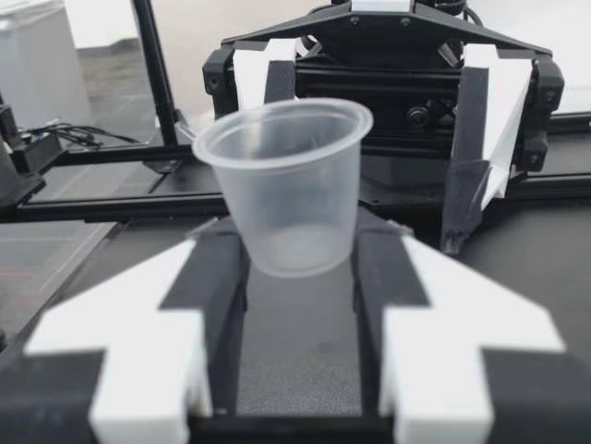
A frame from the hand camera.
Which of the spot at column 153, row 160 and the spot at column 271, row 316 is the camera farther from? -> spot at column 153, row 160
Estimate depth: the spot at column 162, row 219. Measure in inches. -> 24.6
What is the depth value of the spot at column 173, row 124 in inches? -> 32.1
How far is the spot at column 567, row 24 from me, looking through this camera in inches? -> 30.3
What depth does the camera see the spot at column 211, row 38 at in inches? -> 31.5
From this vantage point, how far off is the spot at column 114, row 265 in inches? -> 21.5
How far does the spot at column 162, row 219 sit from the spot at column 114, row 265 in inches? -> 3.7
